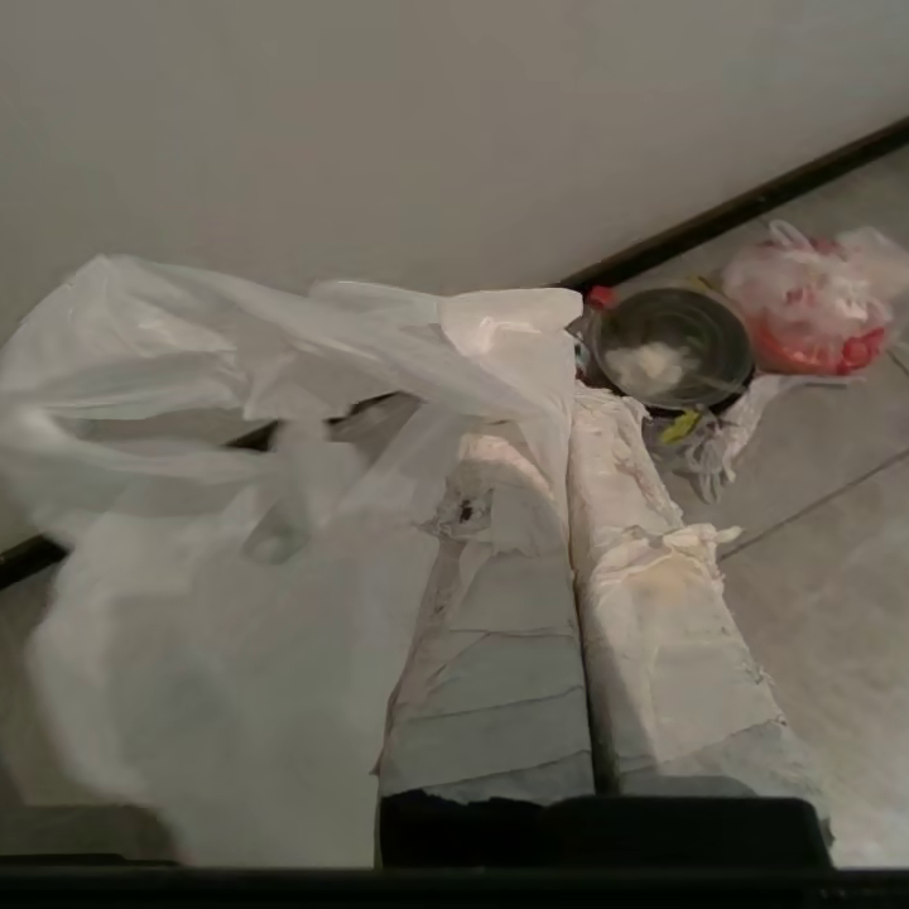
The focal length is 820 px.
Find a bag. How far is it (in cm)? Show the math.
Pixel: (825, 292)
Opposite edges: (820, 373), (829, 240)
Apparent size = √((829 - 820)² + (373 - 240)²) = 133 px
True size ≈ 14.8 cm
Depth = focal length × true size / apparent size = 820 × 14.8 / 133 = 91.2 cm
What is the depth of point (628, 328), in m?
0.901
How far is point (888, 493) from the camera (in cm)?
87.3
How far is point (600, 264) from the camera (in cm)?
101.7
